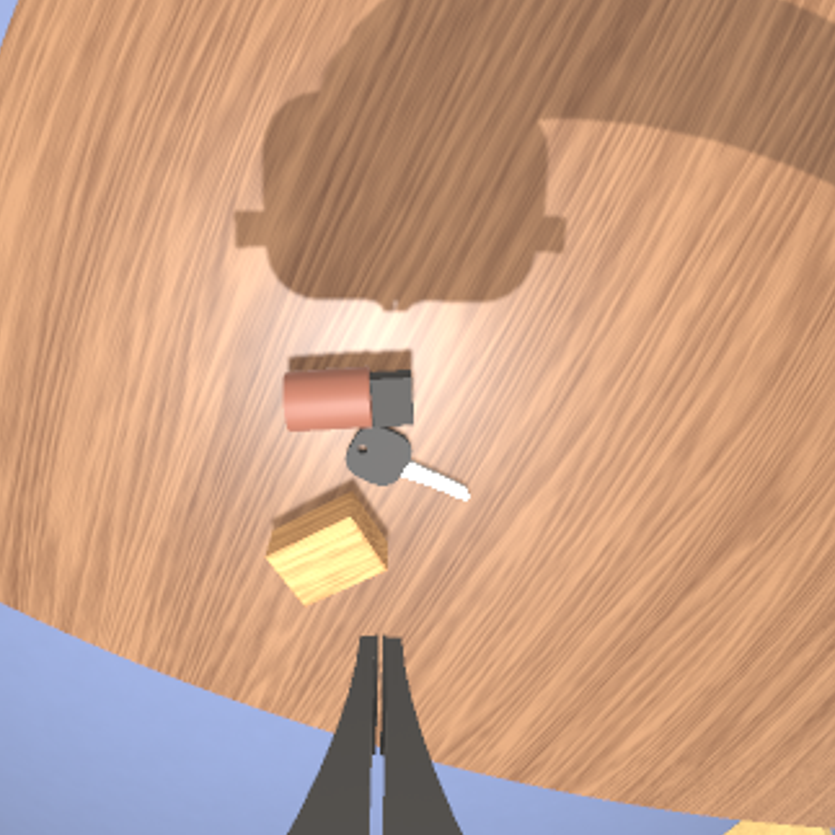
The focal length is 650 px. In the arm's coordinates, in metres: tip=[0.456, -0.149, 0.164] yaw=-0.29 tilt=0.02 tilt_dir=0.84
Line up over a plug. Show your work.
Plug: at (347, 399)
Where the gripper would land: (382, 420)
Error right in the picture ≈ -0.013 m
Error up in the picture ≈ 0.010 m
Picture right, in the arm's axes = (cos(yaw), sin(yaw)) = (cos(-0.29), sin(-0.29)) = (0.958, -0.286)
Picture up, in the arm's axes = (-sin(yaw), cos(yaw)) = (0.286, 0.958)
Move = error right * picture right + error up * picture up = -0.013 * (0.958, -0.286) + 0.010 * (0.286, 0.958) = (-0.010, 0.013) m
Goal = tip + move = (0.456, -0.149) + (-0.010, 0.013) = (0.446, -0.136) m
Distance to move = sqrt((-0.010)^2 + 0.013^2) = 0.016 m
Lined up already (within 0.02 m)? 0.016 < 0.02, so yes
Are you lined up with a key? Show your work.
Key: at (394, 461)
Where the gripper would land: (382, 420)
Error right in the picture ≈ 0.005 m
Error up in the picture ≈ -0.024 m
Picture right, in the arm's axes = (cos(yaw), sin(yaw)) = (cos(-0.29), sin(-0.29)) = (0.958, -0.286)
Picture up, in the arm's axes = (-sin(yaw), cos(yaw)) = (0.286, 0.958)
Move = error right * picture right + error up * picture up = 0.005 * (0.958, -0.286) + (-0.024) * (0.286, 0.958) = (-0.002, -0.024) m
Goal = tip + move = (0.456, -0.149) + (-0.002, -0.024) = (0.454, -0.173) m
Distance to move = sqrt((-0.002)^2 + (-0.024)^2) = 0.024 m
Lined up (within 0.02 m)? 0.024 >= 0.02, so no
